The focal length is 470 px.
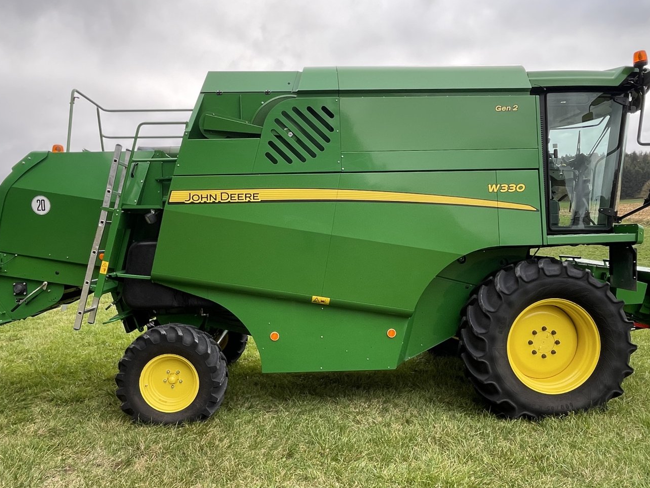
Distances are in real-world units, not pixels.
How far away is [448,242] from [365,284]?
28.0 inches

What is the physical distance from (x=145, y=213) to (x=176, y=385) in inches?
56.7

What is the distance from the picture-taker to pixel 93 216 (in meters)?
3.91

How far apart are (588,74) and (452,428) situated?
302cm

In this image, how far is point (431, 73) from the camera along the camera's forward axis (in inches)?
152

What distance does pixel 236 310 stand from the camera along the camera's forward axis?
376 cm

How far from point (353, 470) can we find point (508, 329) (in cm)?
164

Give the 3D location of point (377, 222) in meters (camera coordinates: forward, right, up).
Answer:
(3.67, 0.40, 0.16)

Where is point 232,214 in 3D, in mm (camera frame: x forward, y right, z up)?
(3641, -715, 228)

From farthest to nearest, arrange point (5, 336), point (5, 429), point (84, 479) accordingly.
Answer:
point (5, 336)
point (5, 429)
point (84, 479)

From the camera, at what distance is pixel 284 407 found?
397 centimetres

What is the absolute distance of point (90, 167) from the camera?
3969mm

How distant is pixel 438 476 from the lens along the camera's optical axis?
282 cm

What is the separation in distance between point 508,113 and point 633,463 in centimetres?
254

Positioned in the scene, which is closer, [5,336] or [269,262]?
[269,262]

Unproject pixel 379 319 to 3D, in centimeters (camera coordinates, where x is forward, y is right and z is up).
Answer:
(380, 43, -60)

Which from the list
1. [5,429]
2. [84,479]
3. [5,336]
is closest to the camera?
[84,479]

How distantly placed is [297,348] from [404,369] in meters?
1.74

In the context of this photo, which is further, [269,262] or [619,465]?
[269,262]

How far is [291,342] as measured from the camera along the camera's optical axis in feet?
12.4

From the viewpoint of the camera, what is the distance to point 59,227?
3931 mm

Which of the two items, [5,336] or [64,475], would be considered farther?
[5,336]

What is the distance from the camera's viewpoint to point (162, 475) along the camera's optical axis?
288cm
